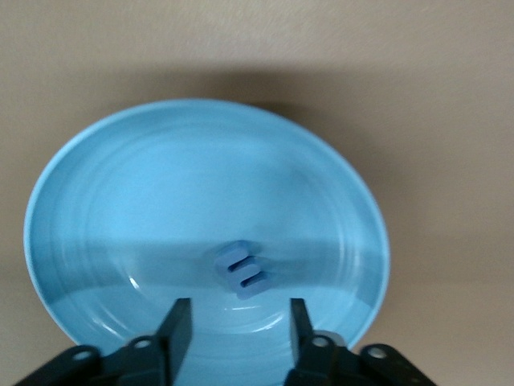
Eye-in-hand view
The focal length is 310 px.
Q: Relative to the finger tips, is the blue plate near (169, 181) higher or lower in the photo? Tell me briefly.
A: The blue plate near (169, 181) is higher in the photo.
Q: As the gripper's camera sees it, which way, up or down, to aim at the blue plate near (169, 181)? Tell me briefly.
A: Should be up.
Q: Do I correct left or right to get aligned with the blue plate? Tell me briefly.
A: My answer: left.
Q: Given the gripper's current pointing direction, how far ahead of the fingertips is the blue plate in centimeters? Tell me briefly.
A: 1.0 cm or so.
